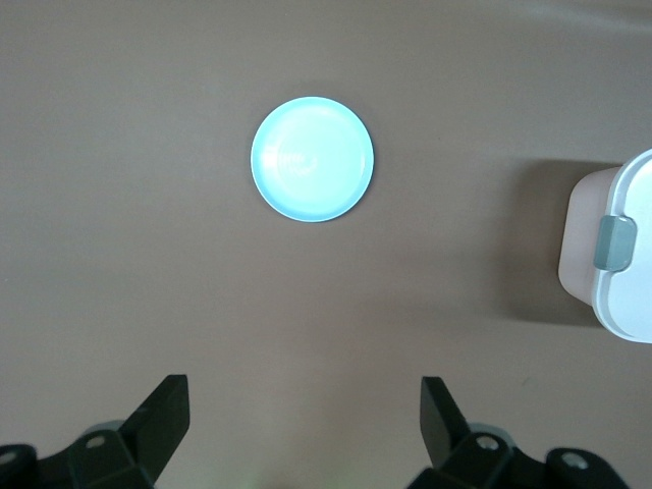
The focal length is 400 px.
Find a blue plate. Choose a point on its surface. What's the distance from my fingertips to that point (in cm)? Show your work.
Where the fingertips would meet: pixel (304, 398), depth ≈ 16.4 cm
Blue plate: pixel (311, 150), depth ≈ 60.1 cm
Ahead = object depth − fingertip depth = 60.1 − 16.4 = 43.7 cm
Right of the fingertips ≈ -1.7 cm
Down from the fingertips ≈ -21.2 cm
Distance = √(ahead² + right² + down²) = √(43.7² + (-1.7)² + (-21.2)²) = 48.6 cm
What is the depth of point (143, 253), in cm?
63.8
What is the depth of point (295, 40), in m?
0.587
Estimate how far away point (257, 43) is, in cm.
58.9
